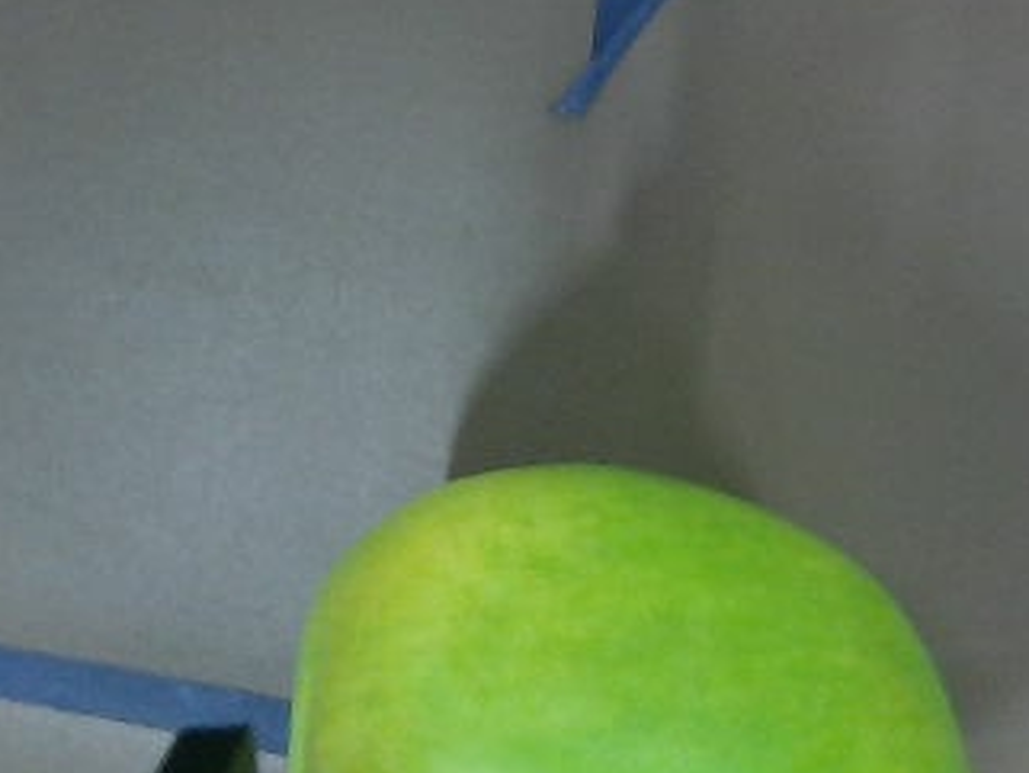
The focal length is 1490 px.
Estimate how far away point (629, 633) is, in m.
0.167
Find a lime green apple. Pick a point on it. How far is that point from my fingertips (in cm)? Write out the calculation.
Where the fingertips would meet: at (702, 752), depth ~ 16.0 cm
Lime green apple: at (626, 736), depth ~ 16.1 cm
Forward = object depth - fingertip depth = 16.1 - 16.0 = 0.1 cm
Right of the fingertips ~ -0.8 cm
Down from the fingertips ~ -0.1 cm
Total distance = sqrt(forward**2 + right**2 + down**2) = sqrt(0.1**2 + (-0.8)**2 + (-0.1)**2) = 0.8 cm
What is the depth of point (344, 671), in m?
0.180
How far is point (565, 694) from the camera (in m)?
0.163
